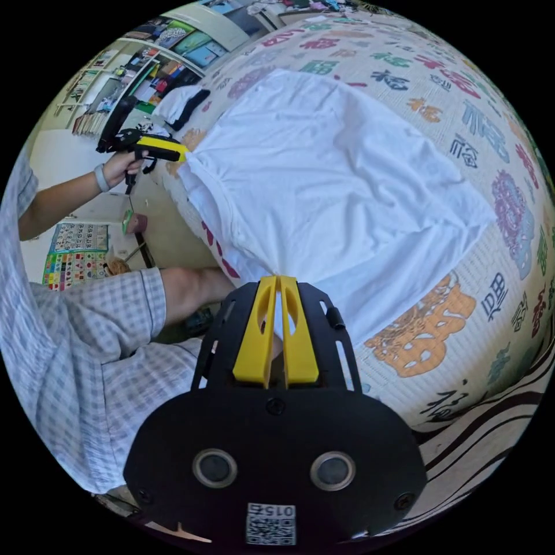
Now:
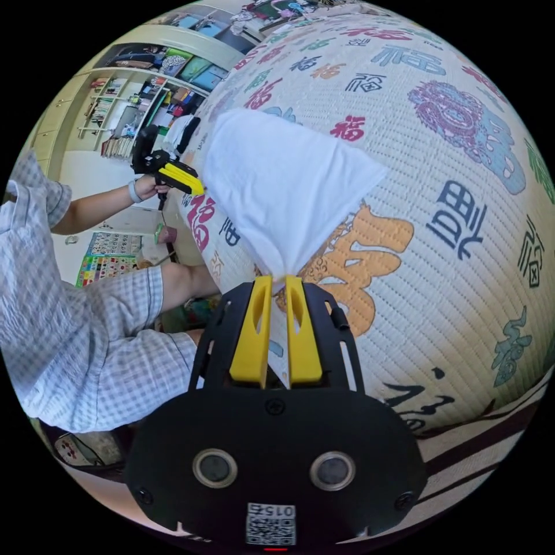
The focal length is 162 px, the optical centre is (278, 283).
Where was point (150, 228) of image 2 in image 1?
[116, 216]
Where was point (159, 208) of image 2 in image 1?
[127, 192]
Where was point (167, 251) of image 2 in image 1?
[136, 243]
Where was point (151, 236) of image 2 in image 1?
[118, 225]
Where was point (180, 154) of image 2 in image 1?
[174, 131]
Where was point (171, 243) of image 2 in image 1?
[141, 233]
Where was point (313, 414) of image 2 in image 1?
on the gripper
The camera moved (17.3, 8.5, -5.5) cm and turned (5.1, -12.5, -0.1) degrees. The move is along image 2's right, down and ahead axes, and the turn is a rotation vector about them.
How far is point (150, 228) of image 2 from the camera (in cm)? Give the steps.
In image 1: (116, 216)
Lens distortion: too large to triangulate
Estimated depth ≈ 186.2 cm
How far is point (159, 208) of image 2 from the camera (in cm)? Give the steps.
In image 1: (127, 192)
Lens distortion: too large to triangulate
Estimated depth ≈ 232.9 cm
